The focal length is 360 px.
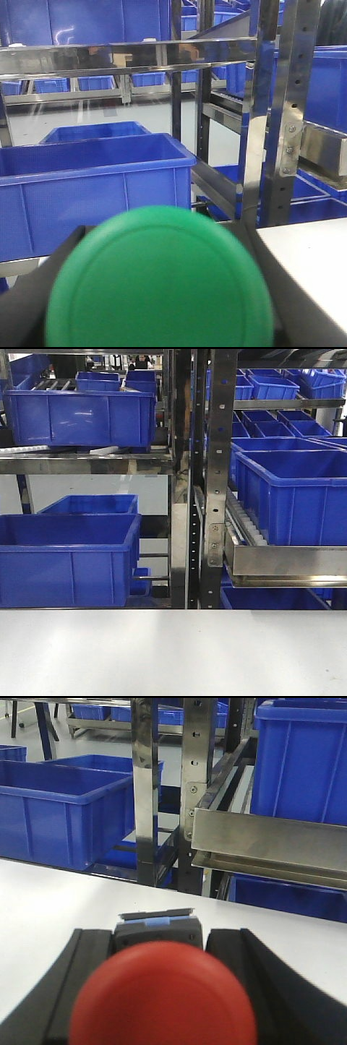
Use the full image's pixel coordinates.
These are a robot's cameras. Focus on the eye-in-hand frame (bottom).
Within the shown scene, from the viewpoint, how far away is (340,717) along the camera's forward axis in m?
0.451

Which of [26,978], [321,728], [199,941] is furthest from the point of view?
[26,978]

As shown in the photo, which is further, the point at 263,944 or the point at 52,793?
the point at 52,793

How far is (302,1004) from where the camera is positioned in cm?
7.7

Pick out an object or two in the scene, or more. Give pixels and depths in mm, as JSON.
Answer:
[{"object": "red button", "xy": [162, 999], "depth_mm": 75}, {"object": "white table", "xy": [3, 907], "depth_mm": 623}]

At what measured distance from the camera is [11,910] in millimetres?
618

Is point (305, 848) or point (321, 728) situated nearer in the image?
point (321, 728)

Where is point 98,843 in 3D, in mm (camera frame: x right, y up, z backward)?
(-174, 65, -825)

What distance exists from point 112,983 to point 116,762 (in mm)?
1463

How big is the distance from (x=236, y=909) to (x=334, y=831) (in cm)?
20.5

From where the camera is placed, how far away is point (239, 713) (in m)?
1.154

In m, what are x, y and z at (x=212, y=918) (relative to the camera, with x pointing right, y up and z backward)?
(0.066, -0.080, -0.608)

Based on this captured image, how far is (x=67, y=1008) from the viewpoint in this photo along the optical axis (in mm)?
80

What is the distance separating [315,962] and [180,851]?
1.114 ft

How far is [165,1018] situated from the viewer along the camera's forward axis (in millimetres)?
74

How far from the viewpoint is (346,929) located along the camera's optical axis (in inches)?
23.65

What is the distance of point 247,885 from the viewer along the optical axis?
1.162 m

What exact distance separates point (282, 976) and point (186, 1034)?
3.0 cm
